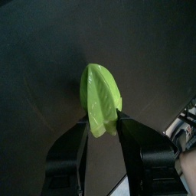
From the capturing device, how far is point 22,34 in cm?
12.7

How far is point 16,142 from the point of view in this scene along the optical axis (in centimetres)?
15.6

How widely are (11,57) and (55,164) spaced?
110 millimetres

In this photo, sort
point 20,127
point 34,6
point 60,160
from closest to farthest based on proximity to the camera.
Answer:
point 60,160
point 34,6
point 20,127

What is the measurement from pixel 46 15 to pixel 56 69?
0.154 feet

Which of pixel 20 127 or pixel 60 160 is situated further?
pixel 20 127

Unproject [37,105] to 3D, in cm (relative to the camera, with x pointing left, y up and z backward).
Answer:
(7.9, -0.6, -15.5)

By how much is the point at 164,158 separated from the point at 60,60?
135 mm

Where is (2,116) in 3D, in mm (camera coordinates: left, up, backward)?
(114, -16, -141)

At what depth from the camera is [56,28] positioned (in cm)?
14.0

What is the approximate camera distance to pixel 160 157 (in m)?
0.07

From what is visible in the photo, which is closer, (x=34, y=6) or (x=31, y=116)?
(x=34, y=6)

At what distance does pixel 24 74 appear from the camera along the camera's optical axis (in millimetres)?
139

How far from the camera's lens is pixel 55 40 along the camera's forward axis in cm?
14.3

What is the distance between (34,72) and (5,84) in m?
0.03

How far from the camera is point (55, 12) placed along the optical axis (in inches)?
5.30

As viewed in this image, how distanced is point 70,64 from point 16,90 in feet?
0.22

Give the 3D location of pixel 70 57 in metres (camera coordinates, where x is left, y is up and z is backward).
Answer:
(0.036, 0.040, -0.157)

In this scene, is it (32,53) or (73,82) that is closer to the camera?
(32,53)

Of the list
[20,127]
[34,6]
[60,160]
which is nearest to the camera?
[60,160]

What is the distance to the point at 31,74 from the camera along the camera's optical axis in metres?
0.14

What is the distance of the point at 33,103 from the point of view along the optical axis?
5.98 inches
